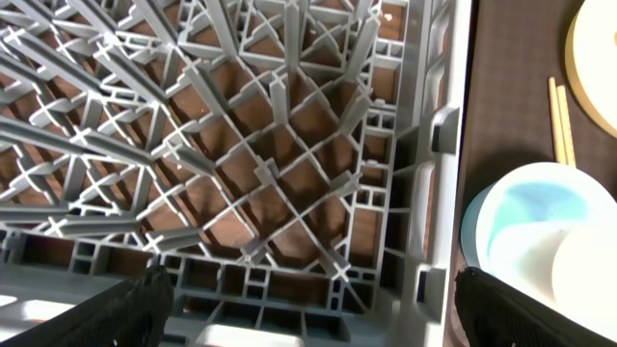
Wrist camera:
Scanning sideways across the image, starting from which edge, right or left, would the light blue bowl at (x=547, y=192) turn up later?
left

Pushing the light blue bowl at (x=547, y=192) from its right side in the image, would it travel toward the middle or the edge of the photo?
the middle

